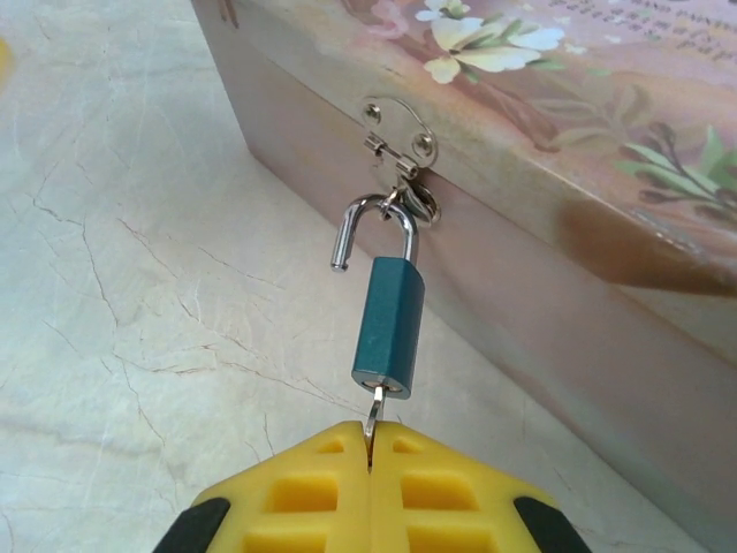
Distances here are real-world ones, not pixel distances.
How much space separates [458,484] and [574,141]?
0.061 metres

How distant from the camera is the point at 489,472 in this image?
70 millimetres

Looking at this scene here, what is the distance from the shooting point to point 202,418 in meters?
0.146

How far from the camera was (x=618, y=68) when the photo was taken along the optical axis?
0.292ft

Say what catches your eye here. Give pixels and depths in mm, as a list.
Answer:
- thin silvery shackle [370,225]: 154 mm
- padlock [389,325]: 86 mm
- pink tin [552,150]: 78 mm
- hasp [397,133]: 103 mm
- key [372,413]: 88 mm

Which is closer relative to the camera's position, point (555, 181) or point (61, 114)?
point (555, 181)

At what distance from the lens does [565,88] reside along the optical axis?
0.087m

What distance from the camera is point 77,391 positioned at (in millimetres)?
155

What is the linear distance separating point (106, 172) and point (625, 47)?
0.217 m

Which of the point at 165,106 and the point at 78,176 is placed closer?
the point at 78,176

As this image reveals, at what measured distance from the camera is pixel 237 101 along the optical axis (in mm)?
181

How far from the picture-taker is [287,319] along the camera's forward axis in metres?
0.163

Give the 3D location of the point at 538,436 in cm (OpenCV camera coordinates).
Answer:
(5.2, 4.7, 13.3)

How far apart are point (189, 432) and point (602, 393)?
0.120 meters

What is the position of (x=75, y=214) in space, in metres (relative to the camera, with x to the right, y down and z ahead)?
(-0.130, -0.029, 0.203)

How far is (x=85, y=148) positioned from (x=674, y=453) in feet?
0.878

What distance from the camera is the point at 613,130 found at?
0.079m

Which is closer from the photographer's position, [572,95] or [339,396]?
[572,95]
